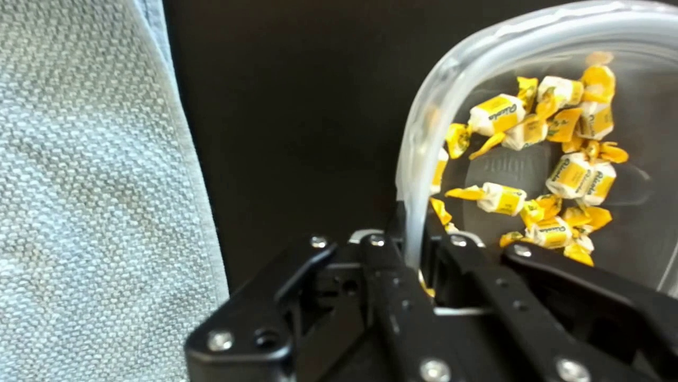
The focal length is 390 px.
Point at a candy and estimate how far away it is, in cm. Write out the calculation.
Location: (500, 199)
Opposite edges: (453, 188), (522, 204)
Span in pixels = sqrt((522 - 453)^2 + (204 - 188)^2) = 71 px
Physical span ≈ 3.6 cm
Distance from the camera = focal length * physical span / span in pixels = 390 * 3.6 / 71 = 19.8 cm
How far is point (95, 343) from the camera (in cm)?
23.1
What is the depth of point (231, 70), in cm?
19.7
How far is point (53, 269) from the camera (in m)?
0.212
